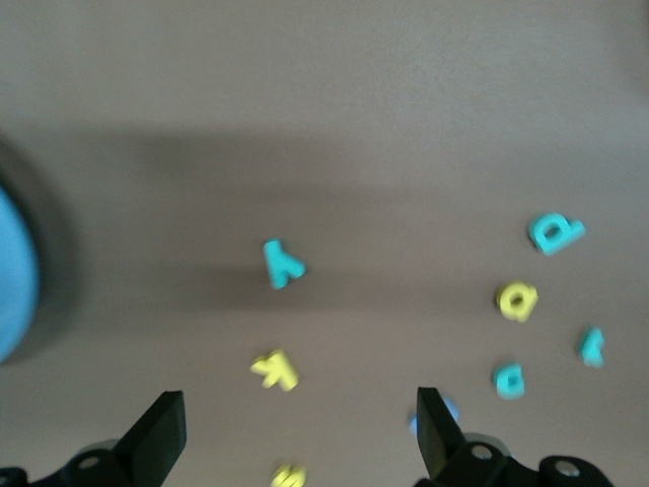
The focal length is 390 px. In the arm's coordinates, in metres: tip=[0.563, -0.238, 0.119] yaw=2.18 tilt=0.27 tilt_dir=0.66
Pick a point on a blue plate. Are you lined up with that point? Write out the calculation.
Blue plate: pixel (18, 259)
Going straight down, the gripper lands at: (310, 273)
Offset right in the image ≈ -0.195 m
Offset up in the image ≈ 0.021 m
Image right, in the arm's axes = (cos(yaw), sin(yaw)) = (cos(2.18), sin(2.18)) = (-0.572, 0.820)
Image up, in the arm's axes = (-sin(yaw), cos(yaw)) = (-0.820, -0.572)
Move = offset right * image right + offset up * image up = -0.195 * (-0.572, 0.820) + 0.021 * (-0.820, -0.572) = (0.094, -0.172) m
Goal = tip + move = (0.563, -0.238) + (0.094, -0.172) = (0.657, -0.410) m
Length of the move = sqrt(0.094^2 + (-0.172)^2) = 0.196 m
Lined up (within 0.02 m)? 0.196 >= 0.02, so no
